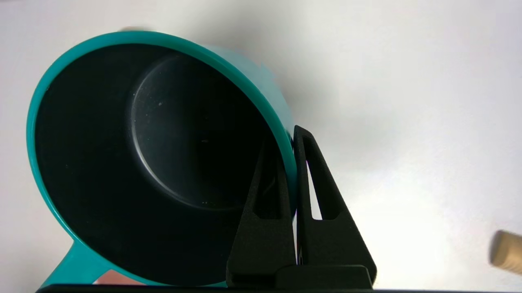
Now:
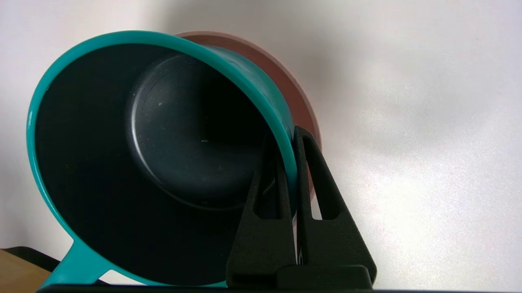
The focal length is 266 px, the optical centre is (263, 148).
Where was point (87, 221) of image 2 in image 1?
on the gripper
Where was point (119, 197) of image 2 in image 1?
on the gripper
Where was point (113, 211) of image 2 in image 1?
on the gripper
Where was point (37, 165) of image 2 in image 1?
on the gripper
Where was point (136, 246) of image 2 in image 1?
on the gripper
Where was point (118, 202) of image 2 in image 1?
on the gripper
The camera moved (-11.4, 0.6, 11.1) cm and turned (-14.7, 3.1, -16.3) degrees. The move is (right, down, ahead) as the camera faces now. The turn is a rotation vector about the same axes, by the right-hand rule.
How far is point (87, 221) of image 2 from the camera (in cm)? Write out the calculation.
Match in image 1: it moves with the camera, so can't triangulate
Depth ≈ 10.6 cm
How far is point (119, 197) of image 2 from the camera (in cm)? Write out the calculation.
Match in image 1: it moves with the camera, so can't triangulate
Depth ≈ 11.9 cm
